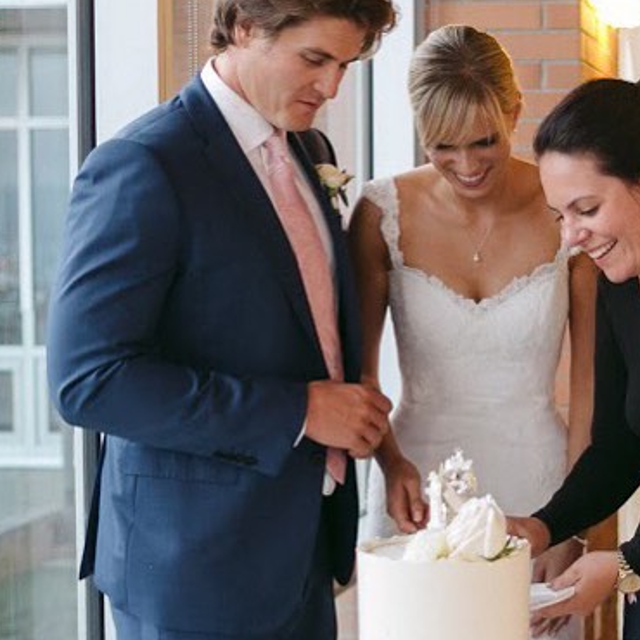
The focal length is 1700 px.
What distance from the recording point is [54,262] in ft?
11.0

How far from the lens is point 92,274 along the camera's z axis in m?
2.40

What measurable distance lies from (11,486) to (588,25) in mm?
2561

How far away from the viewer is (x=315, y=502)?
2.61m

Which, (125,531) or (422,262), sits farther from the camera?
(422,262)

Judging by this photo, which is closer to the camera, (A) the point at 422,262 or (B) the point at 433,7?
(A) the point at 422,262

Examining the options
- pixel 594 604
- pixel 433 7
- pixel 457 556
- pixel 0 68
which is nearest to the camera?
pixel 457 556

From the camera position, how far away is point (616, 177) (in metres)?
2.50

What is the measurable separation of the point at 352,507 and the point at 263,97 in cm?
68

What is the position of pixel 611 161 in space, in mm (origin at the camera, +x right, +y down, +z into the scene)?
(427, -232, 2491)

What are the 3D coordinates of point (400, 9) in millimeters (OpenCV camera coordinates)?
(228, -878, 4845)

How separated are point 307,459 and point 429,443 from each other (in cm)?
86

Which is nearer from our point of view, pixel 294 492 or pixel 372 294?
pixel 294 492

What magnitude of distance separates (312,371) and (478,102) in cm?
73

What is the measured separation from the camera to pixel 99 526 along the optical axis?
8.71 ft

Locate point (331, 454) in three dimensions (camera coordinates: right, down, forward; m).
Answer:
(0.02, 0.21, 2.64)

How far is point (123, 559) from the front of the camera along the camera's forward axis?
2555mm

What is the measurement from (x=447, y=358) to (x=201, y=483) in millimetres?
977

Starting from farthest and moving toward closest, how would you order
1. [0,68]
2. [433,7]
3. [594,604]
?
[433,7] → [0,68] → [594,604]

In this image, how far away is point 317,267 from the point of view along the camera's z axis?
8.96 feet

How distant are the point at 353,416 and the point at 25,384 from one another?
2.95 ft

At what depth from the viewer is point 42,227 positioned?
3.28 meters

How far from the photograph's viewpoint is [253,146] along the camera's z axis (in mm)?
2618
